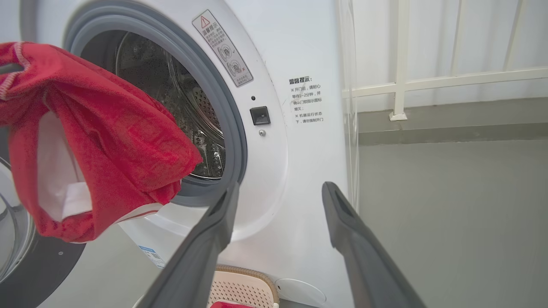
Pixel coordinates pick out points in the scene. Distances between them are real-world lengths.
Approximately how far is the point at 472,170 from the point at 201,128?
0.887 m

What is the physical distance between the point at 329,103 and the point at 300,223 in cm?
17.1

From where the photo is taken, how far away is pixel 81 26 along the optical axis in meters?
0.251

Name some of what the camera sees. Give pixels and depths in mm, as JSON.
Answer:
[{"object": "white railing", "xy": [400, 63], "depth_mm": 766}]

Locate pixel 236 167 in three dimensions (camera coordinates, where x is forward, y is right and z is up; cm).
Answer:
(29.2, -5.1, -1.9)

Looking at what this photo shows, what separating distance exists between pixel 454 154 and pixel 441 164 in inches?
3.52

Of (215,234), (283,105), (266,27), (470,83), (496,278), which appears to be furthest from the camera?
(470,83)

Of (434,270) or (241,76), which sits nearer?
(241,76)

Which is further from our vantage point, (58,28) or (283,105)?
(58,28)

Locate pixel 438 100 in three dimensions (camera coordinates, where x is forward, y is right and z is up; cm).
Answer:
(89.9, 72.5, 23.6)

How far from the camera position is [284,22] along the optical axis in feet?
0.552

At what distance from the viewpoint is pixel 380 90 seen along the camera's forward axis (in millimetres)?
847

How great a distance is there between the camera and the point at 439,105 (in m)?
0.912

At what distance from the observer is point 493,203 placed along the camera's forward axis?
1.769 feet

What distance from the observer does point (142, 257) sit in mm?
674

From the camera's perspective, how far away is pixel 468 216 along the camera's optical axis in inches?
20.79

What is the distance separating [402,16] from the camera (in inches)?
26.50

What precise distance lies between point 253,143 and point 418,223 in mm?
538
